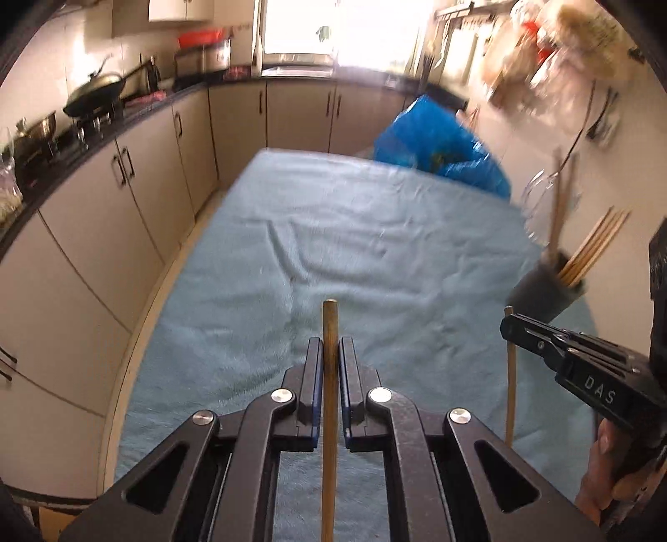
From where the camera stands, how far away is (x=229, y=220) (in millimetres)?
333

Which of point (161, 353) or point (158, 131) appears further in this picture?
point (158, 131)

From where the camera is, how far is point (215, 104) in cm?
111.9

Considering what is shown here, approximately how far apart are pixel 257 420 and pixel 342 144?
1503 millimetres

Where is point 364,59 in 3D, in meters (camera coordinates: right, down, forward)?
(0.237, -1.572, 1.320)

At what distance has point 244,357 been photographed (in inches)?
8.66

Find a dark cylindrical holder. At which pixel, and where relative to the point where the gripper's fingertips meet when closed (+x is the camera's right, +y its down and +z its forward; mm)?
(546, 292), offset (257, -19, 94)

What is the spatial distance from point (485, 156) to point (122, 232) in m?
1.235

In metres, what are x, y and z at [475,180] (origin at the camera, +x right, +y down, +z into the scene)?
(0.363, -0.247, 0.536)

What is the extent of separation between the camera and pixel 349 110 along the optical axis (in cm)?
116.2

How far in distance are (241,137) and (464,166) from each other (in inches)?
51.43

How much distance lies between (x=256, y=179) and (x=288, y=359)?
0.316 metres

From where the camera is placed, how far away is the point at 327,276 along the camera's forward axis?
29.3 centimetres

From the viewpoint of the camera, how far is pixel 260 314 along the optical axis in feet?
0.822

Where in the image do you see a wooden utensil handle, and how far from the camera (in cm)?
[329, 321], 11.4 cm

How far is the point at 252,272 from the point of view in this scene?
283 mm

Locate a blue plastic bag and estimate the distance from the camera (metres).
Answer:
(438,146), 0.690 metres

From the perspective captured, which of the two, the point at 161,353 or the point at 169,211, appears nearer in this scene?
the point at 161,353

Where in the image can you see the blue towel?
[354, 233]

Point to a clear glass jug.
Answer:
(542, 204)

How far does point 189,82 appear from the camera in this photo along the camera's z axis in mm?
964

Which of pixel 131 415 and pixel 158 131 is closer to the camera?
pixel 131 415
